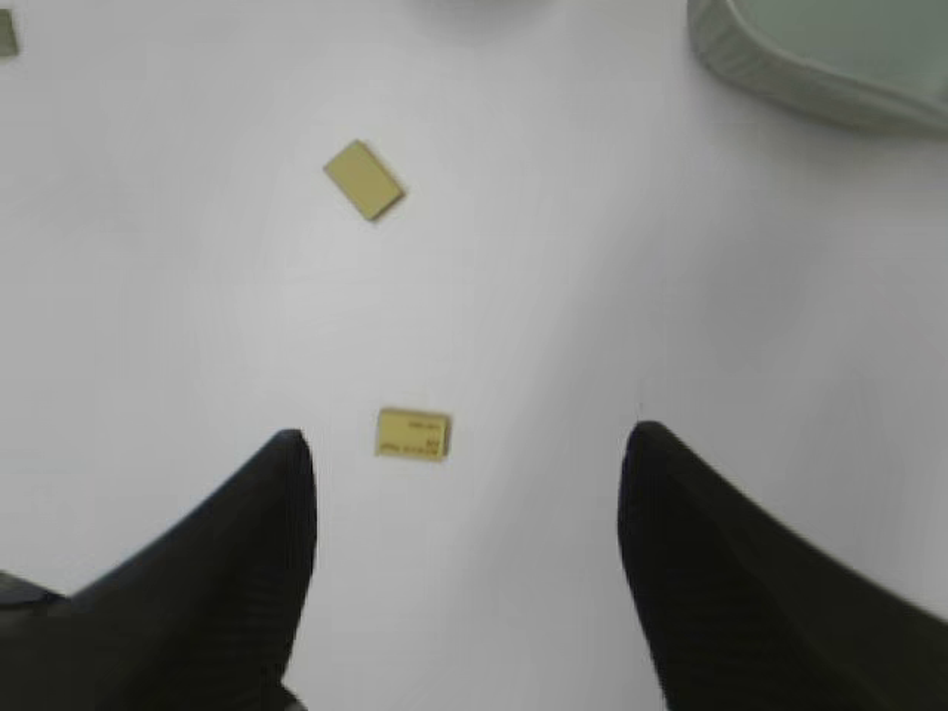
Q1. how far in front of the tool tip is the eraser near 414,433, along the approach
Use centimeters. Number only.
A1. 18.8

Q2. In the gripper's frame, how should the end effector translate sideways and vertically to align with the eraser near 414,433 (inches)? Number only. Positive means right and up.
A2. (-0.9, -4.4)

